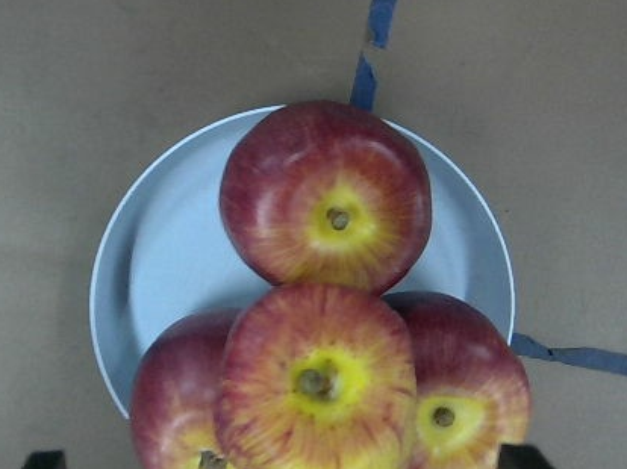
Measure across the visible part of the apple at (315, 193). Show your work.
True size ≈ 7.3 cm
Endpoints: (222, 184), (430, 205)
Apparent size = √((430 − 222)² + (205 − 184)²) = 209 px
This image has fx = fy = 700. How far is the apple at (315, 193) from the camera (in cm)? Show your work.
Depth = focal length × true size ÷ apparent size = 700 × 7.3 ÷ 209 = 24.4 cm
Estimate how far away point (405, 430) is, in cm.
19.0
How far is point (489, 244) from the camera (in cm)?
29.3
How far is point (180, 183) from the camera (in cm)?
30.0
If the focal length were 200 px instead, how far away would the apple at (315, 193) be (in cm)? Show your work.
Depth = focal length × true size ÷ apparent size = 200 × 7.3 ÷ 209 = 7.0 cm
